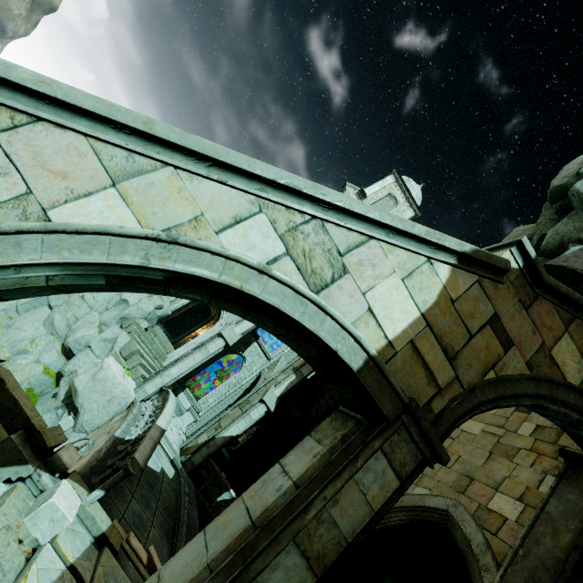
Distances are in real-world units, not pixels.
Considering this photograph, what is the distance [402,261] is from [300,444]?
93.6 inches

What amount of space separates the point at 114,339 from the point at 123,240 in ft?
54.9

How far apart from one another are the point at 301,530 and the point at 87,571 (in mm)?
4636

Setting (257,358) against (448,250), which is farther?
(257,358)

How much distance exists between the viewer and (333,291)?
3.02 meters

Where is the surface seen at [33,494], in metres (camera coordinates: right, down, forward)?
(-4.53, 3.55, 5.11)

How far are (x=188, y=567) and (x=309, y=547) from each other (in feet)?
3.45

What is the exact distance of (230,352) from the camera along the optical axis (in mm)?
21609

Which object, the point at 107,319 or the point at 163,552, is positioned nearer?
the point at 163,552

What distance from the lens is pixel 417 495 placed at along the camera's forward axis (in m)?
6.57

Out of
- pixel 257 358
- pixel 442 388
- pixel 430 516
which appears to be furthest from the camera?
pixel 257 358

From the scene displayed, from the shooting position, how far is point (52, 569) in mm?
4137

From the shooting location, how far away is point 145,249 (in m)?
2.45

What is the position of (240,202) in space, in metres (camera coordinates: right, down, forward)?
(-0.49, -0.86, 2.81)

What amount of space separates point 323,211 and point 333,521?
297cm

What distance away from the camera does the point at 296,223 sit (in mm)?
2986

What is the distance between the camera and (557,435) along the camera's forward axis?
20.0 ft

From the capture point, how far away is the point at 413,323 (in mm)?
3303

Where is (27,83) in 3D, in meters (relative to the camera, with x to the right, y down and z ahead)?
(-2.03, -1.60, 2.24)

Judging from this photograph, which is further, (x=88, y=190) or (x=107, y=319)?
(x=107, y=319)

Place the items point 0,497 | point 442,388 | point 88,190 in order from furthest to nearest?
point 0,497 > point 442,388 > point 88,190

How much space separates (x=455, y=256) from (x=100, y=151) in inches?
154

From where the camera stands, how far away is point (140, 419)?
10188mm
